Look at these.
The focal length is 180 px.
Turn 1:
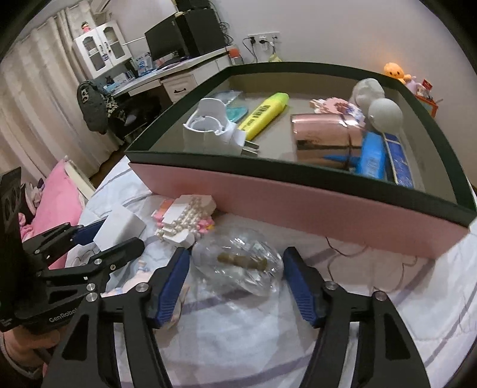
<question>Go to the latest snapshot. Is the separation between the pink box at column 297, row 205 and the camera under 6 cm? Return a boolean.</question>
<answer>False</answer>
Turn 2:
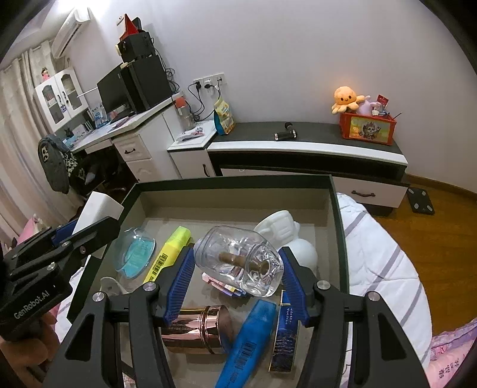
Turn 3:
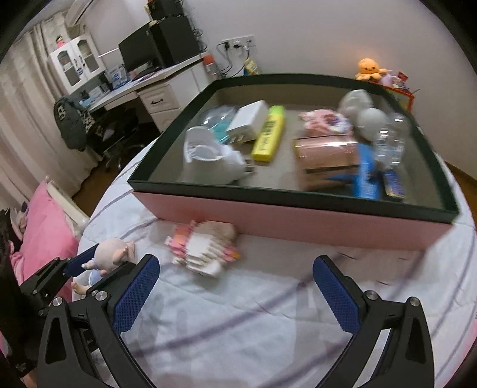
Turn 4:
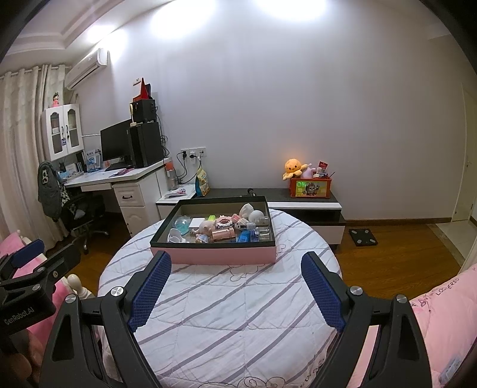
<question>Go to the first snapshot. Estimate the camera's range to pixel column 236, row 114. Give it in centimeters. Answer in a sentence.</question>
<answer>It's 22.3 cm away.</answer>
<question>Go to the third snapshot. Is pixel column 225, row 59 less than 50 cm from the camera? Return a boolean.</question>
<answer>False</answer>
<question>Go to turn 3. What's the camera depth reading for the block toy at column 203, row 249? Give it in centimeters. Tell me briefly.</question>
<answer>Around 12.6 cm.</answer>
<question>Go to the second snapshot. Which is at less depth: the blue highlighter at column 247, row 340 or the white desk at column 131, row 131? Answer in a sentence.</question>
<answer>It's the blue highlighter.</answer>
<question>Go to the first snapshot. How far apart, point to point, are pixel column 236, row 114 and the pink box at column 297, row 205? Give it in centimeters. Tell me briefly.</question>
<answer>Straight line: 17.4 cm.</answer>
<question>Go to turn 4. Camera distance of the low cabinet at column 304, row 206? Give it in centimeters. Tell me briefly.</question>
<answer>Maybe 125.3 cm.</answer>
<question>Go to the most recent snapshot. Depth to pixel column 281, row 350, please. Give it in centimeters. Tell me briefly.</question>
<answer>About 19.8 cm from the camera.</answer>
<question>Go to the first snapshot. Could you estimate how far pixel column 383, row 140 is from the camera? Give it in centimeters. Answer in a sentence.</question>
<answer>It's about 12.4 cm away.</answer>
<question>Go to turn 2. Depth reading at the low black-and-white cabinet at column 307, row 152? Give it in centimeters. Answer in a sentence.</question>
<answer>The depth is 84.5 cm.</answer>
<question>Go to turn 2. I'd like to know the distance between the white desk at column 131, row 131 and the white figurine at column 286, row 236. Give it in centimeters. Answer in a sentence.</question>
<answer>It comes to 111.0 cm.</answer>
